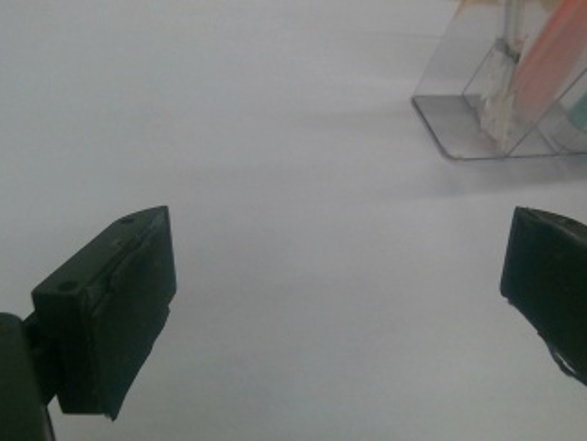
<question>camera-to-pixel (136, 144) minus camera-to-pixel (99, 316)? Roughly is fine.</question>
<answer>about 131 millimetres</answer>
<question>Estimate depth: the organizer @ (457, 120). Roughly is fine.</question>
<answer>about 255 millimetres</answer>
<question>Which is closer to where the photo was taken from, pixel (248, 90) or pixel (99, 122)?</question>
<answer>pixel (99, 122)</answer>
<question>What is the distance between the camera and pixel (472, 368)? Roughly is fine.</question>
<answer>about 161 millimetres</answer>
<question>What's the 3D distance pixel (470, 65) to the organizer @ (457, 120)? Roughly is fine.</question>
<answer>about 39 millimetres</answer>
<question>What's the as-the-crow-flies distance from pixel (99, 122) to pixel (136, 144)? Roughly is fine.</question>
<answer>about 23 millimetres</answer>
